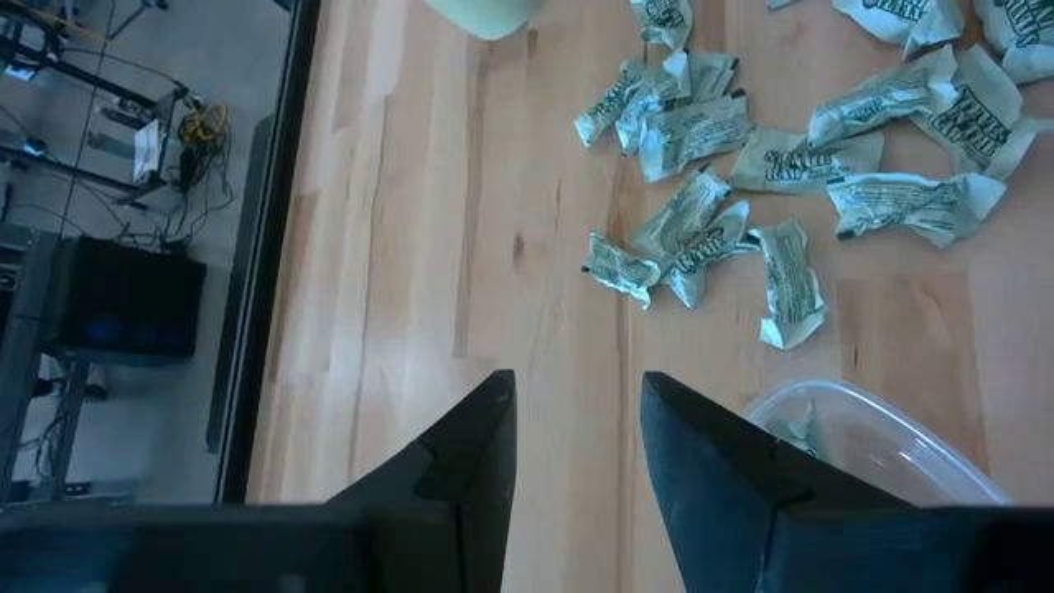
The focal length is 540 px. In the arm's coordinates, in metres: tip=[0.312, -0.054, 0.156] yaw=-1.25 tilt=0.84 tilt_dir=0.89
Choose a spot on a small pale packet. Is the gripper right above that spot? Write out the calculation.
Small pale packet: pixel (781, 167)
Spot straight below the gripper: (740, 441)
Offset right in the image: about 0.036 m
Offset up in the image: about 0.118 m
Image right, in the arm's axes = (cos(yaw), sin(yaw)) = (cos(-1.25), sin(-1.25)) = (0.315, -0.949)
Image up, in the arm's axes = (-sin(yaw), cos(yaw)) = (0.949, 0.315)
Move = offset right * image right + offset up * image up = 0.036 * (0.315, -0.949) + 0.118 * (0.949, 0.315) = (0.123, 0.003) m
New position = tip + move = (0.312, -0.054) + (0.123, 0.003) = (0.435, -0.051) m
Distance to move = sqrt(0.123^2 + 0.003^2) = 0.123 m
Lined up (within 0.02 m)? 0.123 >= 0.02, so no
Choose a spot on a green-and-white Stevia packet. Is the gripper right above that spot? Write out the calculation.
Green-and-white Stevia packet: pixel (1026, 48)
Spot straight below the gripper: (740, 441)
Offset right in the image: about 0.122 m
Offset up in the image: about 0.132 m
Image right, in the arm's axes = (cos(yaw), sin(yaw)) = (cos(-1.25), sin(-1.25)) = (0.315, -0.949)
Image up, in the arm's axes = (-sin(yaw), cos(yaw)) = (0.949, 0.315)
Move = offset right * image right + offset up * image up = 0.122 * (0.315, -0.949) + 0.132 * (0.949, 0.315) = (0.164, -0.074) m
New position = tip + move = (0.312, -0.054) + (0.164, -0.074) = (0.476, -0.128) m
Distance to move = sqrt(0.164^2 + (-0.074)^2) = 0.180 m
Lined up (within 0.02 m)? 0.180 >= 0.02, so no
